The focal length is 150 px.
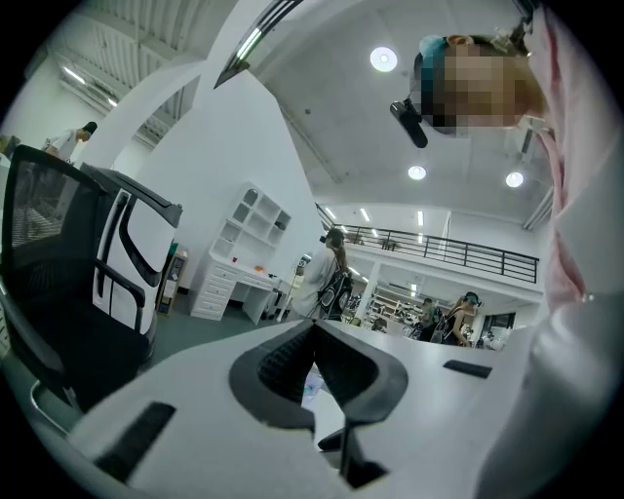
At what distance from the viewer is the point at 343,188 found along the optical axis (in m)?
6.279

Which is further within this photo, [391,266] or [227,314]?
[391,266]

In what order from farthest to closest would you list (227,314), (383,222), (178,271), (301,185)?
(383,222) > (301,185) > (227,314) > (178,271)

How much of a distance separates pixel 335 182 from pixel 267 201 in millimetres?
5204

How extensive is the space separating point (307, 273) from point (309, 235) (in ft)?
6.692

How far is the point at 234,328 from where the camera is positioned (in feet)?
5.254

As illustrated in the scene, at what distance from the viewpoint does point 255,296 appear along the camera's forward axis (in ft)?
7.447

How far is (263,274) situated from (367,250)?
371.0 centimetres

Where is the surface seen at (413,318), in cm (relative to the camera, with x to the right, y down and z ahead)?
(300.1, 207.7, 354.3)

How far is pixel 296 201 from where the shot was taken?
9.332 feet

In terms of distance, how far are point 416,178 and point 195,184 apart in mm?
5361

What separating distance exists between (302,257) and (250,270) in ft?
4.633

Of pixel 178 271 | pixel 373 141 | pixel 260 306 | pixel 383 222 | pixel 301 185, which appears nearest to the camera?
pixel 178 271

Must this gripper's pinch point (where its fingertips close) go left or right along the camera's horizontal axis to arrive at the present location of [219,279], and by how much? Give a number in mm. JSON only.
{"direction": "left", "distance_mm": 1074}

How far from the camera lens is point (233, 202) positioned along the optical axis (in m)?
1.915

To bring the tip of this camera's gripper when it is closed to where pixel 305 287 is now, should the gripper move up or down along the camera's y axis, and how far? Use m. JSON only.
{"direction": "down", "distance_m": 0.320}

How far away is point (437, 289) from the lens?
13.832ft

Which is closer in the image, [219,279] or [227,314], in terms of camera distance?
[219,279]

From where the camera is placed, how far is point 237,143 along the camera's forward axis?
180.3 cm

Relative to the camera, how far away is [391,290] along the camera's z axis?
5.062m

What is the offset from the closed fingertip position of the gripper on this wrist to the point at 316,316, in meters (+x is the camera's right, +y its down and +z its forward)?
(0.038, 0.571, 1.146)

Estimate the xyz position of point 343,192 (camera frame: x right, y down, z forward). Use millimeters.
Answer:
(1447, -2467, 6260)

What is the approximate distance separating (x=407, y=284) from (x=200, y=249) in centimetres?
647.4

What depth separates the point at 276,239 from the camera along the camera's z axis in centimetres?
253.2

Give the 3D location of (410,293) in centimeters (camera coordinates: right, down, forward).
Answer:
(384.9, 179.8, 490.7)

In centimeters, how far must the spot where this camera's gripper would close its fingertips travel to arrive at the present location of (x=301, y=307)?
124.7

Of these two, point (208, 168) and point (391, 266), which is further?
point (391, 266)
